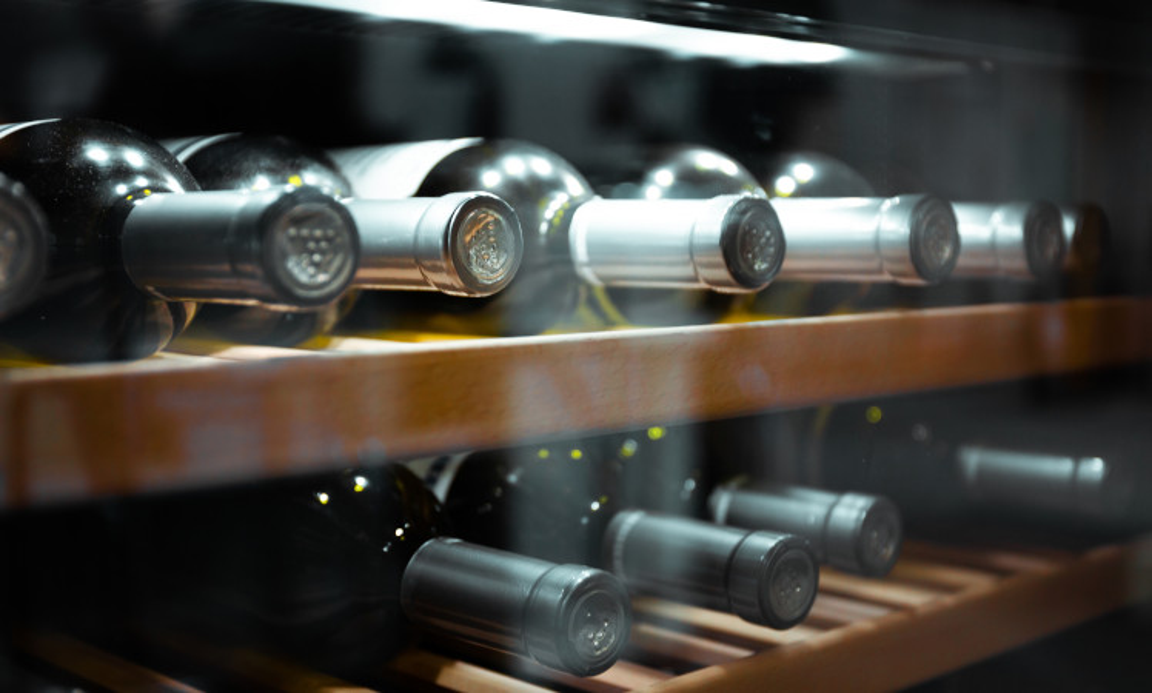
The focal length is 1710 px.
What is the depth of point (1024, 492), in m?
0.71
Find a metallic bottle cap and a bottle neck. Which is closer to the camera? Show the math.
Metallic bottle cap: pixel (576, 619), depth ≈ 50.8 cm
Bottle neck: pixel (242, 247), depth ≈ 42.2 cm
Depths: 42.2 < 50.8
Answer: bottle neck
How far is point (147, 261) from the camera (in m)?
0.44
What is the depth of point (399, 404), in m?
0.46
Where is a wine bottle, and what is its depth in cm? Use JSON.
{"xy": [575, 234], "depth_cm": 53.9}
